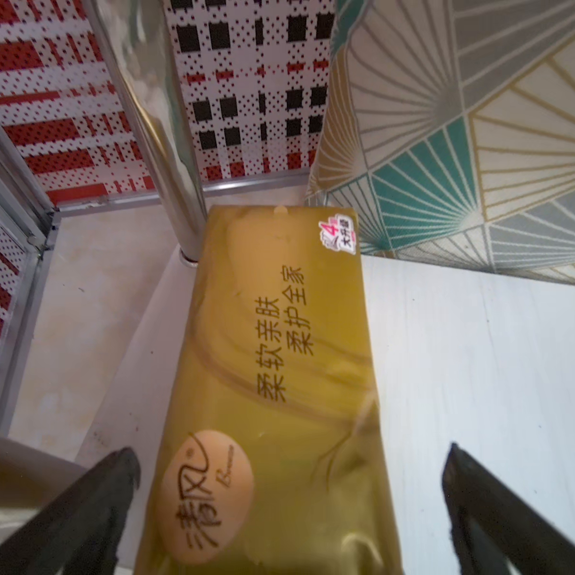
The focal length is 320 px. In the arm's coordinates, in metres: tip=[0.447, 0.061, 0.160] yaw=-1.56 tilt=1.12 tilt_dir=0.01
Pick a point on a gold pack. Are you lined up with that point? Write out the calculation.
Gold pack: at (278, 373)
Spot straight below the gripper: (285, 471)
Offset right in the image ≈ -0.003 m
Offset up in the image ≈ 0.029 m
Image right, in the arm's axes = (cos(yaw), sin(yaw)) = (cos(-1.56), sin(-1.56)) = (0.011, -1.000)
Image up, in the arm's axes = (-sin(yaw), cos(yaw)) = (1.000, 0.011)
Move = offset right × image right + offset up × image up = -0.003 × (0.011, -1.000) + 0.029 × (1.000, 0.011) = (0.029, 0.003) m
Goal = tip + move = (0.447, 0.061) + (0.029, 0.003) = (0.476, 0.064) m
Distance to move = √(0.029² + 0.003²) = 0.029 m
Lined up (within 0.02 m)? 0.029 ≥ 0.02, so no
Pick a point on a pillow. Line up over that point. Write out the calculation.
Pillow: at (541, 125)
Spot straight below the gripper: (285, 471)
Offset right in the image ≈ 0.119 m
Offset up in the image ≈ 0.127 m
Image right, in the arm's axes = (cos(yaw), sin(yaw)) = (cos(-1.56), sin(-1.56)) = (0.011, -1.000)
Image up, in the arm's axes = (-sin(yaw), cos(yaw)) = (1.000, 0.011)
Move = offset right × image right + offset up × image up = 0.119 × (0.011, -1.000) + 0.127 × (1.000, 0.011) = (0.128, -0.118) m
Goal = tip + move = (0.447, 0.061) + (0.128, -0.118) = (0.575, -0.057) m
Distance to move = √(0.128² + (-0.118)²) = 0.174 m
Lined up before moving (within 0.02 m)? 0.174 ≥ 0.02, so no
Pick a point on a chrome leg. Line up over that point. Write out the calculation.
Chrome leg: at (163, 149)
Spot straight below the gripper: (285, 471)
Offset right in the image ≈ -0.065 m
Offset up in the image ≈ 0.144 m
Image right, in the arm's axes = (cos(yaw), sin(yaw)) = (cos(-1.56), sin(-1.56)) = (0.011, -1.000)
Image up, in the arm's axes = (-sin(yaw), cos(yaw)) = (1.000, 0.011)
Move = offset right × image right + offset up × image up = -0.065 × (0.011, -1.000) + 0.144 × (1.000, 0.011) = (0.143, 0.067) m
Goal = tip + move = (0.447, 0.061) + (0.143, 0.067) = (0.590, 0.128) m
Distance to move = √(0.143² + 0.067²) = 0.158 m
Lined up before moving (within 0.02 m)? 0.158 ≥ 0.02, so no
